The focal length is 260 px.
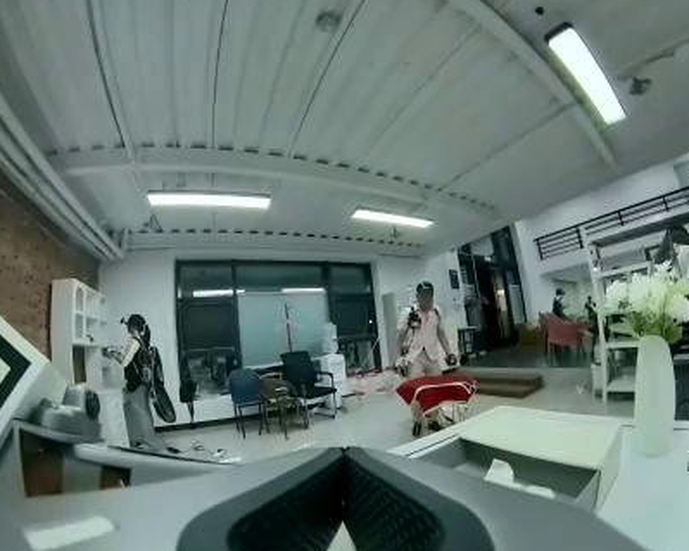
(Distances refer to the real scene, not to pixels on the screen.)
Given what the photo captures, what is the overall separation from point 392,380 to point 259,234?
3.060m

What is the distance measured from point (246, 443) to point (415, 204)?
3.628 metres

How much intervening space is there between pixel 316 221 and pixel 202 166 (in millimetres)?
1929

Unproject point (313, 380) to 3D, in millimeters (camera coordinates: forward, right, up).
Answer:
(3178, -410, -1359)

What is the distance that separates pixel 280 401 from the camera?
274.0 cm

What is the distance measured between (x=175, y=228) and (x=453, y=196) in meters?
3.767

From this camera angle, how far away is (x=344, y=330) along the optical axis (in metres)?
4.446

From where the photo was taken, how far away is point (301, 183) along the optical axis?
286.8 cm

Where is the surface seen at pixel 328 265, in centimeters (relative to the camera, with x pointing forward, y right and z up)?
(468.9, -27.8, 19.1)

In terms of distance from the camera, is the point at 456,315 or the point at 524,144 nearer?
the point at 524,144

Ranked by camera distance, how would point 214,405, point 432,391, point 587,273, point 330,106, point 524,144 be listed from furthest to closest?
point 587,273 → point 214,405 → point 524,144 → point 330,106 → point 432,391

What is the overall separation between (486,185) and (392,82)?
2.001 meters

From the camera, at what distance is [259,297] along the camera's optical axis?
403.4cm

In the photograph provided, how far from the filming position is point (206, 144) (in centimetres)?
204.1

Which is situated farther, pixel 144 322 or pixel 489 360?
pixel 489 360

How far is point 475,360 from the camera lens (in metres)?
4.407

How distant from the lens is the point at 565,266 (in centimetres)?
402.5

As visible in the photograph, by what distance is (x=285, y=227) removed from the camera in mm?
3848

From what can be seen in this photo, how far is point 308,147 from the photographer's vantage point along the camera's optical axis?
90.74 inches

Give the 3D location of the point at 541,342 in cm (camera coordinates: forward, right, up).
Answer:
(423.7, 384.5, -118.1)

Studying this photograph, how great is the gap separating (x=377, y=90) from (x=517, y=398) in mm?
3497

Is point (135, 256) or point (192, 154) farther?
point (135, 256)

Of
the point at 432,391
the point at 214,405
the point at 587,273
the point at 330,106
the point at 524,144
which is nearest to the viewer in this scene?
the point at 432,391
